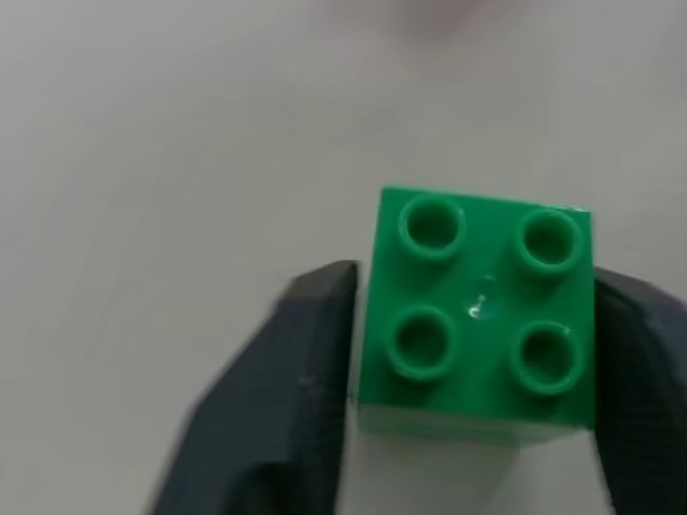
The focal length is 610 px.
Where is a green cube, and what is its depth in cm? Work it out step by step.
Position in the image: (477, 342)
Endpoints: (367, 306), (592, 329)
Apparent span = sqrt((592 - 367)^2 + (329 - 306)^2) = 226 px
Real span: about 3.1 cm
Depth = focal length * real span / apparent span = 610 * 3.1 / 226 = 8.4 cm
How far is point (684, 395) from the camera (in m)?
0.07
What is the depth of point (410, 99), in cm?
14.1
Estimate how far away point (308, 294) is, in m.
0.08
